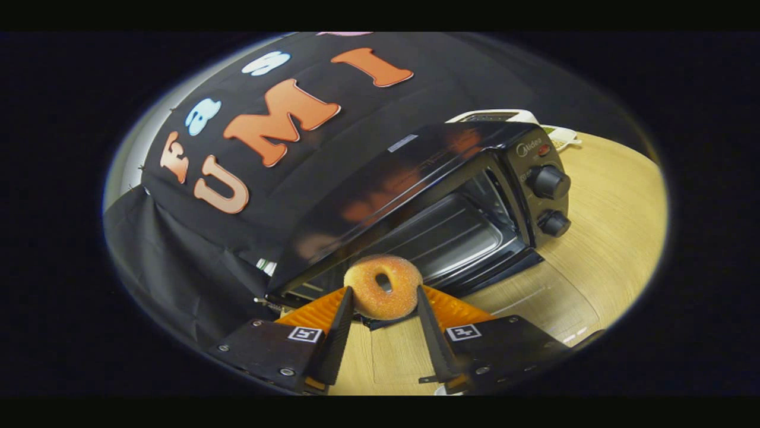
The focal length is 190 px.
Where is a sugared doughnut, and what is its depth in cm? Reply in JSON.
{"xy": [381, 305], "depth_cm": 12.9}
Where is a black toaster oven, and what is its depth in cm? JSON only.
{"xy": [452, 204], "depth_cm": 28.6}
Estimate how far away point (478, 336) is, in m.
0.063
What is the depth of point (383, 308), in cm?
12.8
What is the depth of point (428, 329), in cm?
8.9
